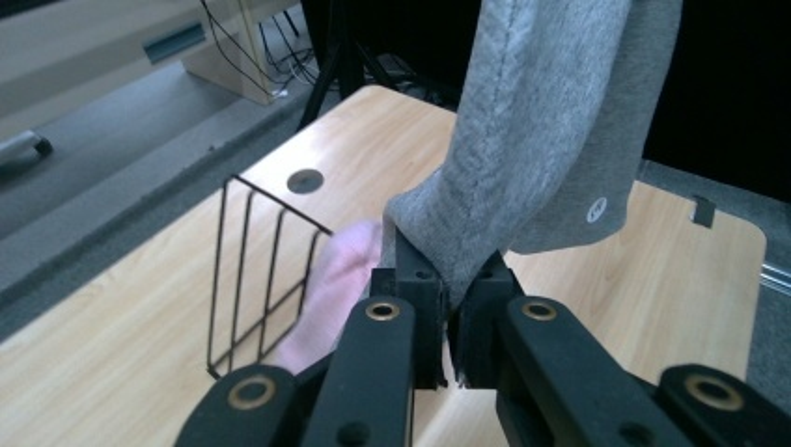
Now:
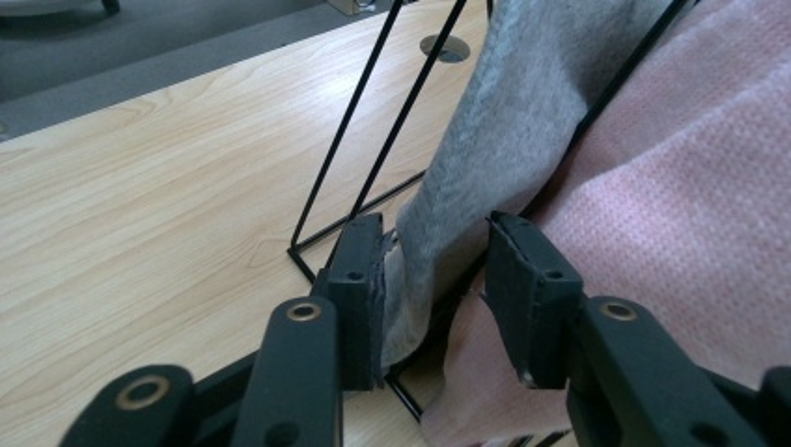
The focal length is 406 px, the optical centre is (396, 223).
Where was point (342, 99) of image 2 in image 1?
[237, 245]
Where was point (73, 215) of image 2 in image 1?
[61, 384]
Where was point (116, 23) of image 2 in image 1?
[51, 162]
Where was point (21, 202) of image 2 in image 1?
[23, 385]
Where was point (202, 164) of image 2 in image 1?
[143, 323]
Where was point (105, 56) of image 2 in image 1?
[47, 197]
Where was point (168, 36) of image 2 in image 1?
[103, 164]
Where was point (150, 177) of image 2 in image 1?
[109, 342]
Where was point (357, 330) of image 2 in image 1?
on the gripper
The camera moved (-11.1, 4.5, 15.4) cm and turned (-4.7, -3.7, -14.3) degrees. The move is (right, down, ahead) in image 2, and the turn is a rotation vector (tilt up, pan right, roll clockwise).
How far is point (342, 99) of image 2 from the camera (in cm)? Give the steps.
In image 1: (237, 245)
Lens distortion: small
Corrected for the turn = (237, 245) rotated by (4.7, 3.7, 14.3) degrees = (269, 176)
Parallax in y = 176 - 99 = 77 px
Pixels from centre = 176 - 223 = -47 px
Depth = (focal length · move down - pixels from centre · move ahead) / parallax = (406 · 4.5 - (-47) · 15.4) / 77 = (1827 - (-723.8)) / 77 = 2550.8 / 77 = 33.1 cm
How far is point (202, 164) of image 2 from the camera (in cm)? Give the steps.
In image 1: (143, 323)
Lens distortion: small
Corrected for the turn = (143, 323) rotated by (4.7, 3.7, 14.3) degrees = (168, 227)
Parallax in y = 227 - 164 = 63 px
Pixels from centre = 227 - 223 = 4 px
Depth = (focal length · move down - pixels from centre · move ahead) / parallax = (406 · 4.5 - 4 · 15.4) / 63 = (1827 - 61.6) / 63 = 1765.4 / 63 = 28.0 cm
